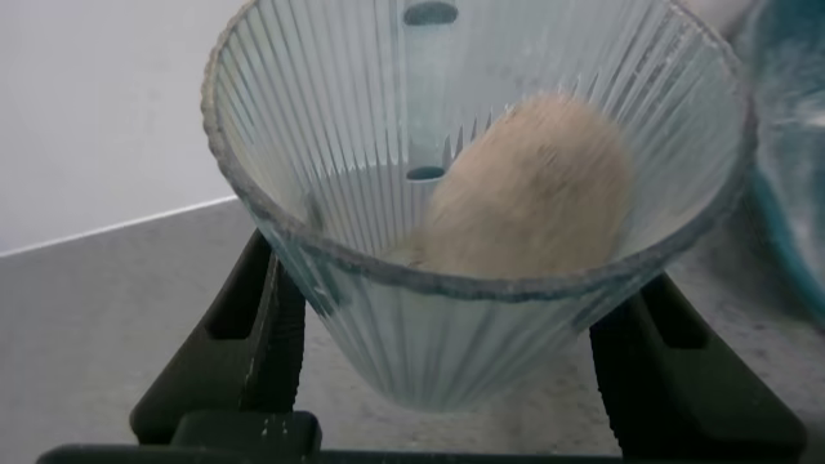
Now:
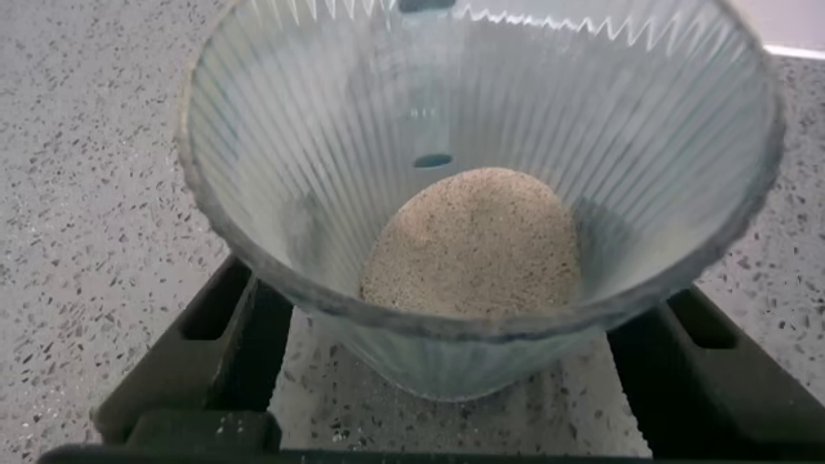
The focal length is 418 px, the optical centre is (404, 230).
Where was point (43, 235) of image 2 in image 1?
hidden
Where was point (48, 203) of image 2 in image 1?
hidden
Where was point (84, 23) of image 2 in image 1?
[203, 245]
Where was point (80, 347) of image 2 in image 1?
hidden
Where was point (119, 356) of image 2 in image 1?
hidden
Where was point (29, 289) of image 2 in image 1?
hidden
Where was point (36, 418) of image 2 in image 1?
out of view
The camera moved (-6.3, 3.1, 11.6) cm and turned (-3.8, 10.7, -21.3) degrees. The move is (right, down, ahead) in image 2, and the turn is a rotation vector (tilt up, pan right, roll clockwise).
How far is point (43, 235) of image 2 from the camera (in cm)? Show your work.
Same point in image 1: hidden, so can't triangulate
Depth by eye ≈ 18.1 cm
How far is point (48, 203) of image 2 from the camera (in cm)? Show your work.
Same point in image 1: hidden, so can't triangulate
Depth by eye ≈ 19.0 cm
